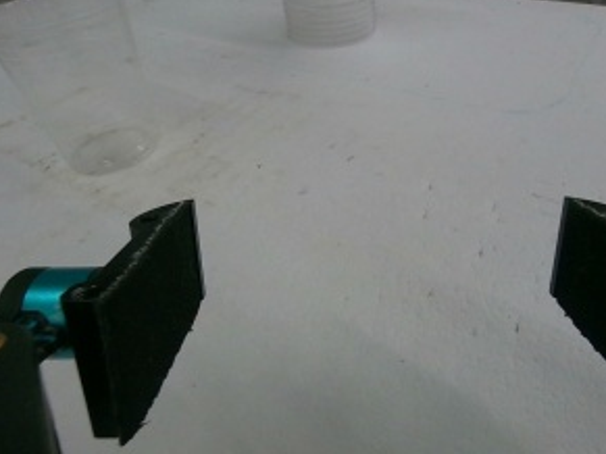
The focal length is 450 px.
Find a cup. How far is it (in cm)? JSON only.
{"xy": [38, 1], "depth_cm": 17.1}
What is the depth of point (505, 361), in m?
0.133
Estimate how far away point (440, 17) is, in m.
0.363
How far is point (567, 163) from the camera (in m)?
0.203
